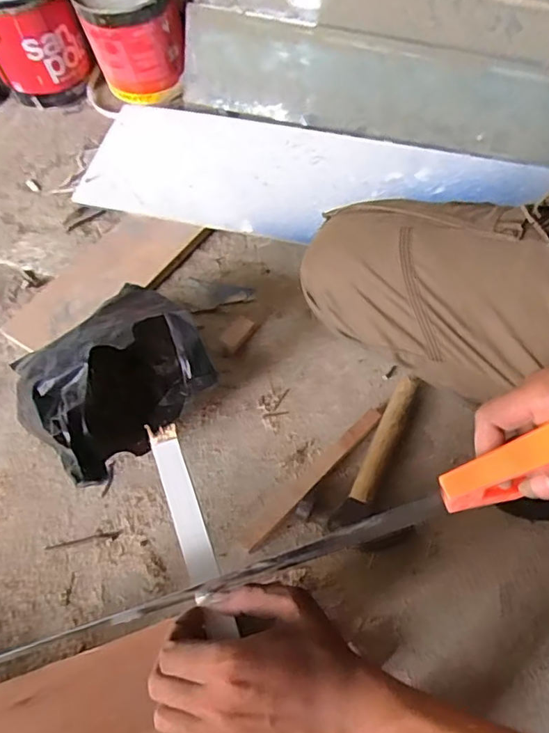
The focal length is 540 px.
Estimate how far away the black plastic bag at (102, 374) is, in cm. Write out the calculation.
Endpoints: (41, 442), (189, 312)
Real size ~ 21.9 cm
Apparent size = sqrt((189 - 41)**2 + (442 - 312)**2) = 197 px
Depth = focal length * real size / apparent size = 540 * 21.9 / 197 = 60.0 cm
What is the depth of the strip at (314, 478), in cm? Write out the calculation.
Endpoints: (377, 407), (241, 547)
Real size ~ 23.1 cm
Apparent size = sqrt((377 - 241)**2 + (547 - 407)**2) = 195 px
Depth = focal length * real size / apparent size = 540 * 23.1 / 195 = 64.0 cm
